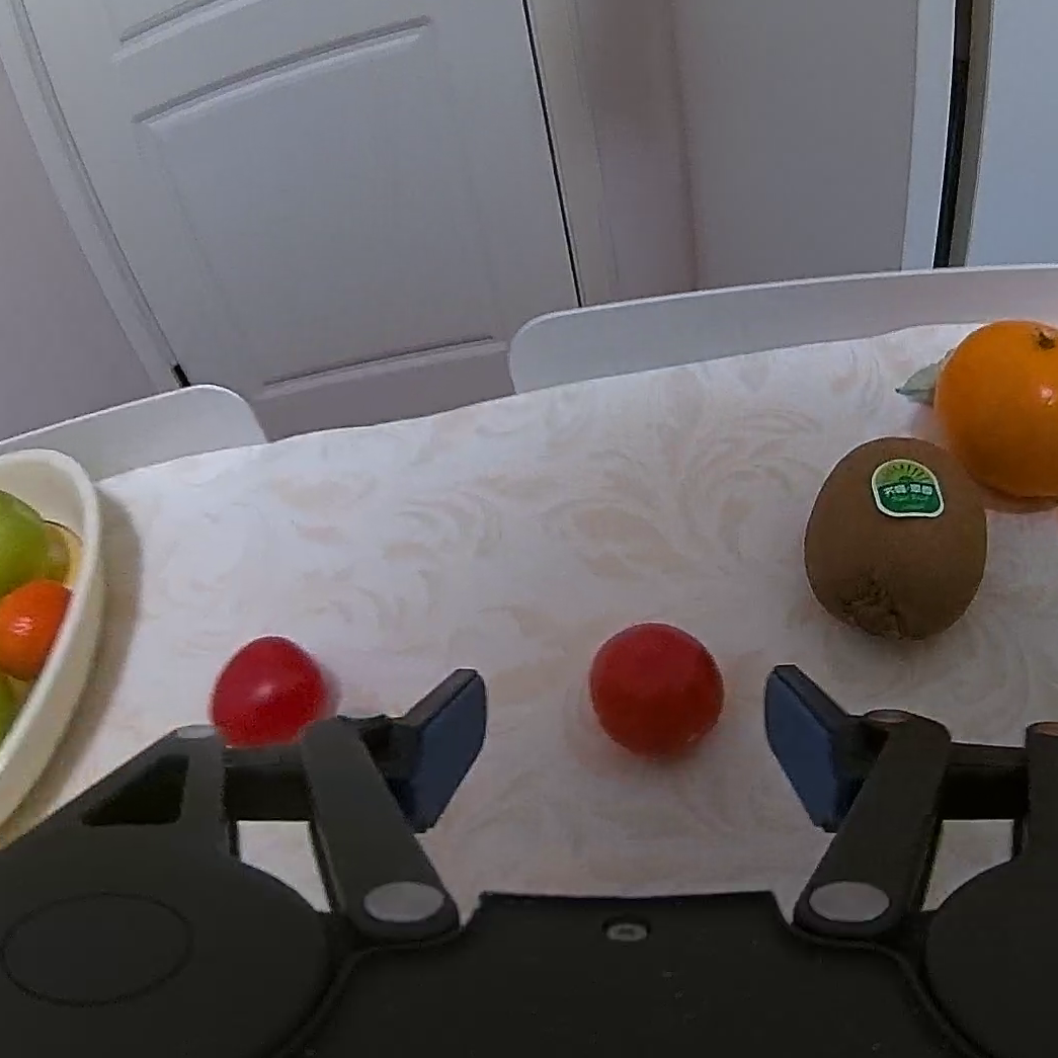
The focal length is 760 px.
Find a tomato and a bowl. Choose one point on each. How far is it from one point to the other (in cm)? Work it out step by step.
Tomato: at (655, 689), depth ~ 17.0 cm
Bowl: at (66, 664), depth ~ 18.2 cm
Difference in the image plane ~ 18.0 cm
Depth difference = 18.2 - 17.0 = 1.2 cm
Straight-line distance = sqrt(difference in the image plane**2 + depth difference**2) = sqrt(18.0**2 + 1.2**2) = 18.0 cm
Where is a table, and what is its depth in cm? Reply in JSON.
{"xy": [476, 502], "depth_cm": 24.7}
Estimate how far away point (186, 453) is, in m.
0.274
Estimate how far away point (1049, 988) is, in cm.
4.4
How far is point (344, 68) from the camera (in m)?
0.888
